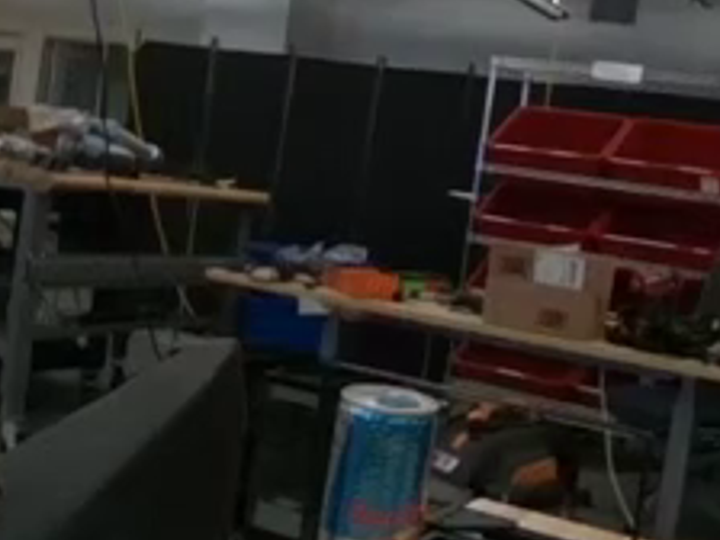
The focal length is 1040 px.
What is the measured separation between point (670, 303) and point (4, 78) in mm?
3425

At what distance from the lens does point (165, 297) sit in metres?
4.24

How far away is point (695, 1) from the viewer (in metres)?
4.84

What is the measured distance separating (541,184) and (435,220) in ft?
1.84

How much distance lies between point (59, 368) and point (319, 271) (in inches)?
55.93

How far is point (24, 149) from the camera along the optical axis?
3.81 meters

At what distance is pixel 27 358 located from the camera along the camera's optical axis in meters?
3.72

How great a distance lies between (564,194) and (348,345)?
1.13 metres

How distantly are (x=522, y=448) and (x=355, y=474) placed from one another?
2.32 m

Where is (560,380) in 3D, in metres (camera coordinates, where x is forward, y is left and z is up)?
(3.373, -0.661, -0.361)

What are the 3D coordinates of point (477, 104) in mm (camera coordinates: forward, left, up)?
(4472, -516, 719)

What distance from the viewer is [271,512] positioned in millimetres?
3284

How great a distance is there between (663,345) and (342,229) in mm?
1892

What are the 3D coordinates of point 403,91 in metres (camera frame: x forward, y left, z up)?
(4.559, -0.199, 0.785)

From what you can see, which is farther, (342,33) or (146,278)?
(342,33)

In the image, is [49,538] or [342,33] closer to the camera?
[49,538]

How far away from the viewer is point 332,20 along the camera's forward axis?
524.7 cm

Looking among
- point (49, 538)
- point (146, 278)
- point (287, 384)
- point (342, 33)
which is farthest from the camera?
point (342, 33)

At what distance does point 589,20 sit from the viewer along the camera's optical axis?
4.96 m

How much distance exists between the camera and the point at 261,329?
11.730 ft

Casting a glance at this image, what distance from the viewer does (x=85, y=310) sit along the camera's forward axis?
4054 mm

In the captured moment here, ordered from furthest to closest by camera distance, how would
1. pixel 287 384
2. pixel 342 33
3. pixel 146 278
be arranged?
pixel 342 33 → pixel 146 278 → pixel 287 384
